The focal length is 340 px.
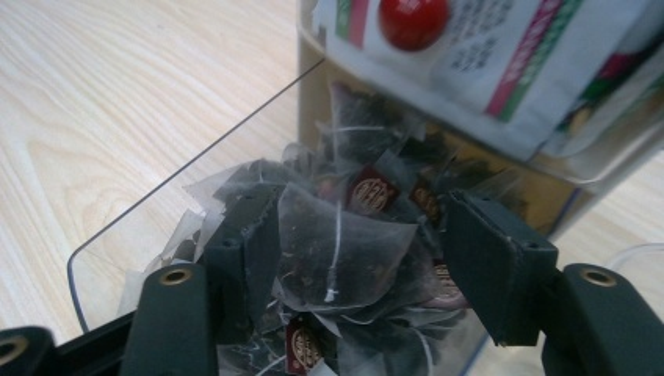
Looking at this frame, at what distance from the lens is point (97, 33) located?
1.049ft

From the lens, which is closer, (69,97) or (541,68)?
(541,68)

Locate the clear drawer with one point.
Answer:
(140,235)

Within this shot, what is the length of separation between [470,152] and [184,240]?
0.128m

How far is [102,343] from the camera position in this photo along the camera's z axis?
0.196ft

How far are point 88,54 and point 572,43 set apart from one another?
1.178 feet

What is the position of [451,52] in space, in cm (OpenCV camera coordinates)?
(3.2, -3.6, 9.0)

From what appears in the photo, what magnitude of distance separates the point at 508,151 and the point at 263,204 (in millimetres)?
71

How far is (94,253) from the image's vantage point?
181mm

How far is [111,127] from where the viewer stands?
24.2 cm

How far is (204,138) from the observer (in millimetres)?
244

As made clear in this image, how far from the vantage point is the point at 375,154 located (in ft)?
0.498

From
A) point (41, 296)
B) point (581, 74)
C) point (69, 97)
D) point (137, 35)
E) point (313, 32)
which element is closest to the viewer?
point (581, 74)

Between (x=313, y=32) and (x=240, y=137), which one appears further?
(x=240, y=137)

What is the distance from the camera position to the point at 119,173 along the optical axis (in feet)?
0.712

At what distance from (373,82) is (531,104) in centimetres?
4.8

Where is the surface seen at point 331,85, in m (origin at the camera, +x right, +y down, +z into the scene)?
(0.000, -0.048, 0.159)

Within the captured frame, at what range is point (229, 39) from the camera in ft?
1.088

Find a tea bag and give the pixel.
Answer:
(337, 242)
